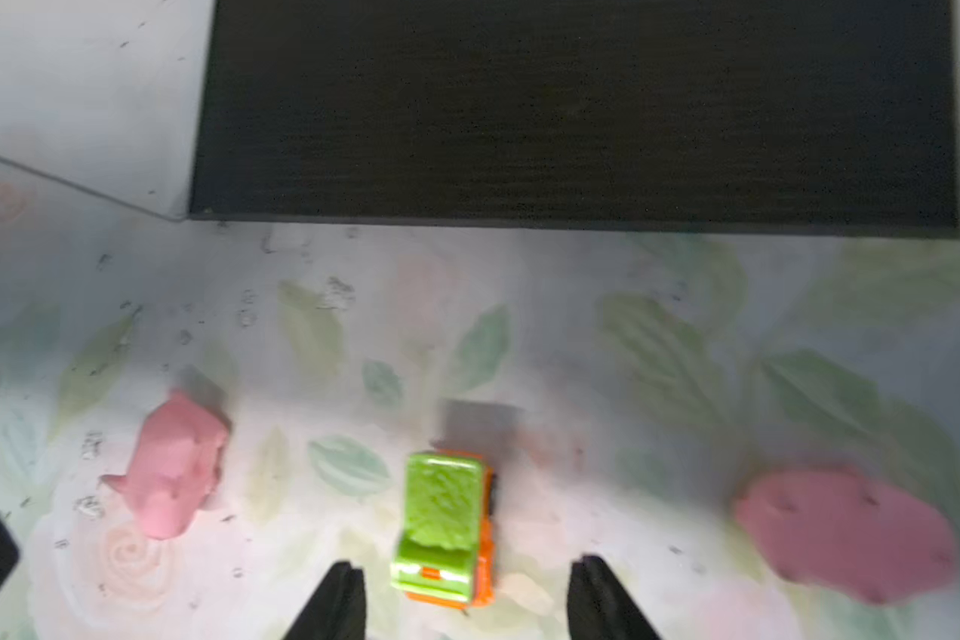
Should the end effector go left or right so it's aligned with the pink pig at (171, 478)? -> Left.
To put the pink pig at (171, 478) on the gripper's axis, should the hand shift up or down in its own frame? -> Down.
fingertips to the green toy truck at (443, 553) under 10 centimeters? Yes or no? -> Yes.
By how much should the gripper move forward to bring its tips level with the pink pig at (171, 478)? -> Approx. 3.0 inches.
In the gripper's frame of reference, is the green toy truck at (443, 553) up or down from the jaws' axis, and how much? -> 2.1 inches down.
